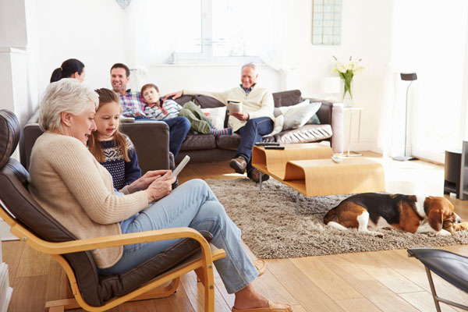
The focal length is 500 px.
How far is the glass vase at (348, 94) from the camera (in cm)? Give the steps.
Edge pixels: (351, 81), (352, 107)
Real size parallel to the image plane ~ 35.3 cm
Apparent size = sqrt((352 - 351)**2 + (107 - 81)**2) = 26 px
Distance from the camera = focal length * real size / apparent size = 500 * 35.3 / 26 = 678.8 cm
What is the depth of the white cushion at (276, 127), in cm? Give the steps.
Edge pixels: (282, 114), (268, 136)
Real size parallel to the image plane ~ 29.7 cm
Apparent size = sqrt((282 - 268)**2 + (136 - 114)**2) = 26 px
Distance from the camera = focal length * real size / apparent size = 500 * 29.7 / 26 = 571.2 cm
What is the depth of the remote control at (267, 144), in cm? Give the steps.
Edge pixels: (254, 144), (279, 144)
Real size parallel to the image plane ~ 23.2 cm
Apparent size = 279 - 254 = 25 px
Distance from the camera = focal length * real size / apparent size = 500 * 23.2 / 25 = 464.0 cm
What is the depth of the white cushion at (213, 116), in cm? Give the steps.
Edge pixels: (201, 109), (226, 109)
Real size parallel to the image plane ~ 29.5 cm
Apparent size = 226 - 201 = 25 px
Distance from the camera = focal length * real size / apparent size = 500 * 29.5 / 25 = 590.0 cm
